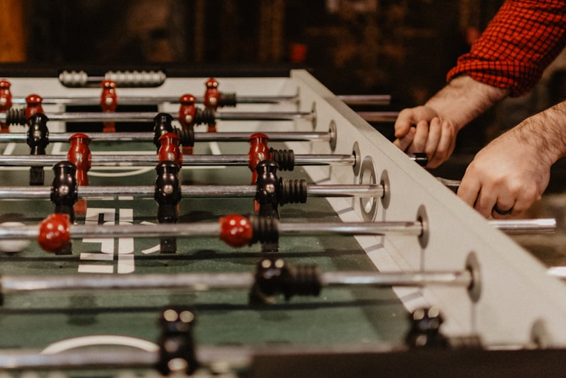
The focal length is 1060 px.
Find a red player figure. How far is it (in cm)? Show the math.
Location: (81, 164)
Edge pixels: (79, 133), (82, 214)
Span in the image = sqrt((82 - 79)**2 + (214 - 133)**2) = 81 px
Physical span ~ 10.4 cm
Distance from the camera = focal length * physical span / span in the image = 1060 * 10.4 / 81 = 136.1 cm
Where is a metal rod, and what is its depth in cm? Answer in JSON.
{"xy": [169, 230], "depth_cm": 112.6}
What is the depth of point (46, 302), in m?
1.14
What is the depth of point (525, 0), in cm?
164.6
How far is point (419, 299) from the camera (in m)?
1.14
